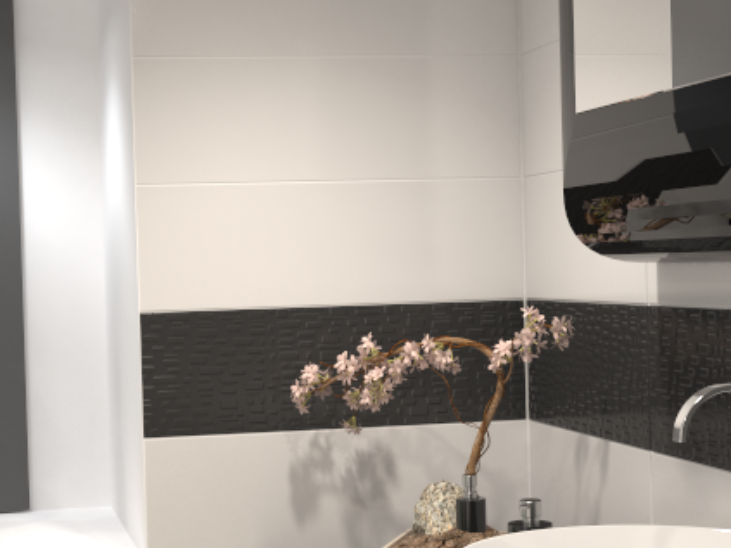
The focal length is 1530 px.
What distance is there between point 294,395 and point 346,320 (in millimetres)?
233

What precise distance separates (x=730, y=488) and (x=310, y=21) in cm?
143

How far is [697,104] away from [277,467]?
5.09 ft

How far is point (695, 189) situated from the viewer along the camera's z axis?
2268 millimetres

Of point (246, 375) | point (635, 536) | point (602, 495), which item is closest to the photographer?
point (635, 536)

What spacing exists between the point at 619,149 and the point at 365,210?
1097mm

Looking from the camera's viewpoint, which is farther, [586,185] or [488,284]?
[488,284]

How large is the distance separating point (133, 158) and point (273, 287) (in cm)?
42

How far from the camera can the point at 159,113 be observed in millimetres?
3359

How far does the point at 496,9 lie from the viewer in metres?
3.56

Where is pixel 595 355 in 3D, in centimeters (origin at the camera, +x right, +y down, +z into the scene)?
(47, 17, 320)

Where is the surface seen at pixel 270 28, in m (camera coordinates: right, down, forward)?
(-0.21, -0.55, 3.42)

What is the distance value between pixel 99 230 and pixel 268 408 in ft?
3.26

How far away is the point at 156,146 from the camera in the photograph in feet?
11.0

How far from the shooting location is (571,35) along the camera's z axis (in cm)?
262

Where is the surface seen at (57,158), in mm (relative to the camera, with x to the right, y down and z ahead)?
(-839, -316, 4134)

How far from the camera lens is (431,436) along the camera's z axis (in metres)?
3.52

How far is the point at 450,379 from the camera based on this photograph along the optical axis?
353 centimetres

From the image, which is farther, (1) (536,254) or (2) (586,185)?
(1) (536,254)

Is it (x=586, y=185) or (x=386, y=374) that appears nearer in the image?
(x=586, y=185)

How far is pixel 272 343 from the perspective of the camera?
11.2 ft

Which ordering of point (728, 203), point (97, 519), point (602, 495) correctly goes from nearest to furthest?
point (728, 203)
point (602, 495)
point (97, 519)

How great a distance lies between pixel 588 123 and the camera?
256 cm
